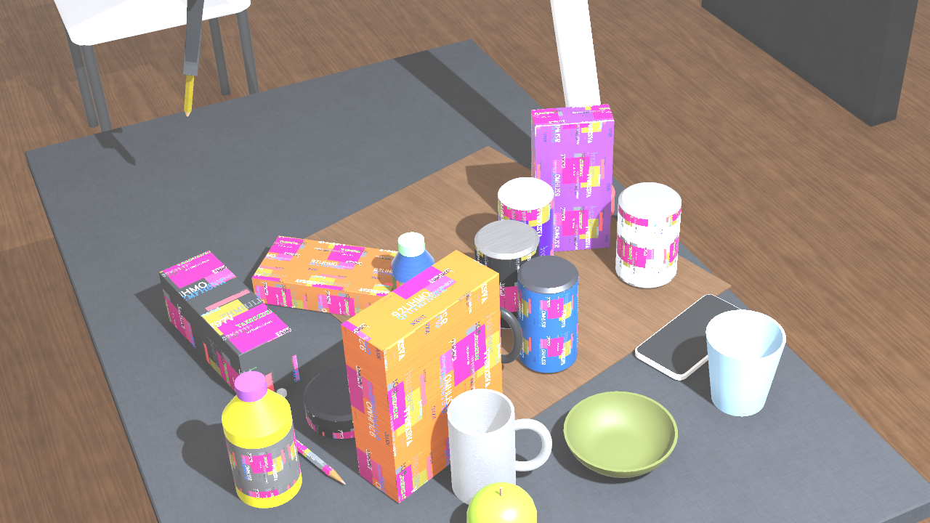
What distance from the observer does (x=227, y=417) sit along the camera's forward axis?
49.86 inches

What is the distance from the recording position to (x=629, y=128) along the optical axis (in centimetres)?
349.9

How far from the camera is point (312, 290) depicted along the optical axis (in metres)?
1.538

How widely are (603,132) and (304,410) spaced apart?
0.476 m

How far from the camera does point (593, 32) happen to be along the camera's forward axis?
3.944m

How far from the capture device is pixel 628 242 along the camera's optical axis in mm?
1535

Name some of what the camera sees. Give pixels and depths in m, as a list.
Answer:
- can [548,313]: 1.396 m
- bottle [261,443]: 1.258 m

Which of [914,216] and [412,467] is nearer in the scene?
[412,467]

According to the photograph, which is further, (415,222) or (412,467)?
(415,222)

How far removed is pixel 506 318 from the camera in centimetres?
138.9

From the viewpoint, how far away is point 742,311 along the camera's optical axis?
4.556 ft

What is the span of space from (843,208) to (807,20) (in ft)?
2.197

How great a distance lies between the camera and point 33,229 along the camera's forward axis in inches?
127.09

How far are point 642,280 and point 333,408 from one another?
1.372ft

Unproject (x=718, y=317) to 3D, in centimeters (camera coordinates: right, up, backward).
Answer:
(26.9, -6.0, -138.3)

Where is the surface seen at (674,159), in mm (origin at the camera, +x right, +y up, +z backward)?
(543, 265, -3369)

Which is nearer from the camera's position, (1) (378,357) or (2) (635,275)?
(1) (378,357)

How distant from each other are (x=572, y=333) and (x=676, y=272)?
0.224 metres
